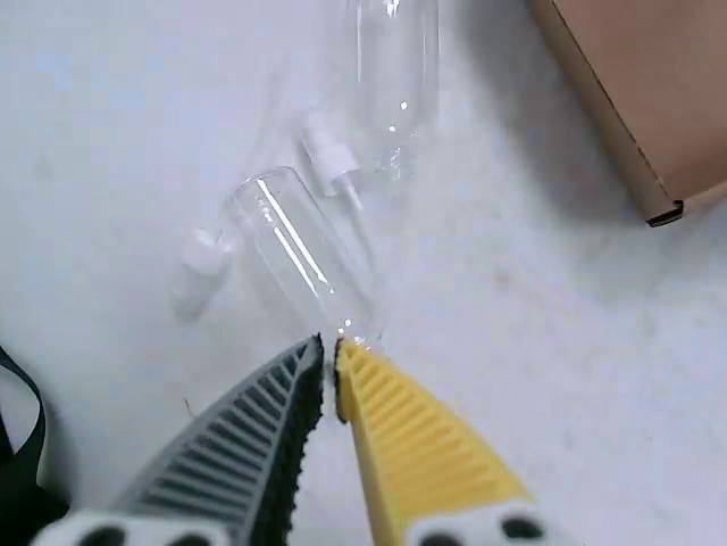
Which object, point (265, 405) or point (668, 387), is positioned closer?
point (265, 405)

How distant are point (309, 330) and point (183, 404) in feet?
0.309

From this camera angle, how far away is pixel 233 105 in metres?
0.316

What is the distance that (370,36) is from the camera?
29.1 centimetres

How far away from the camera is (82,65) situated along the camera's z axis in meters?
0.360

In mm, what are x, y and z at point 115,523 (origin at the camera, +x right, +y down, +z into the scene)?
(-35, 35, 73)

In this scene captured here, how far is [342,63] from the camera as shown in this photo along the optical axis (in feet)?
0.967

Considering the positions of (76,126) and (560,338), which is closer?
(560,338)

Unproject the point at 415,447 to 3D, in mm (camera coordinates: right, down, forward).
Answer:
(10, 33, 97)

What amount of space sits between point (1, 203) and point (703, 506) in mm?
464

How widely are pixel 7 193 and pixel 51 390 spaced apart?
0.148m

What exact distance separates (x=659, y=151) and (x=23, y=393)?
40.4cm

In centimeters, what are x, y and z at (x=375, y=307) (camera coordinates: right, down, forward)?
(0.6, 1.8, 27.5)

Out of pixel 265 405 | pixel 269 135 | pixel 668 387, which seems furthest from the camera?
pixel 269 135

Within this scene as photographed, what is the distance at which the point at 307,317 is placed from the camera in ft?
0.934

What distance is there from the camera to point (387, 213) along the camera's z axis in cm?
27.7

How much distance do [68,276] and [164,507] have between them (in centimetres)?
31.6

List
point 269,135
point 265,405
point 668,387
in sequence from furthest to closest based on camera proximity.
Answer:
point 269,135 → point 668,387 → point 265,405

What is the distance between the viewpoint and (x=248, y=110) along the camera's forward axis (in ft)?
1.024

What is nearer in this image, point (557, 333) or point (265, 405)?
point (265, 405)

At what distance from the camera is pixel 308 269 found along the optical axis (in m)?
0.288

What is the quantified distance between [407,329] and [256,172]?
0.131 meters

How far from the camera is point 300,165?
0.975 feet
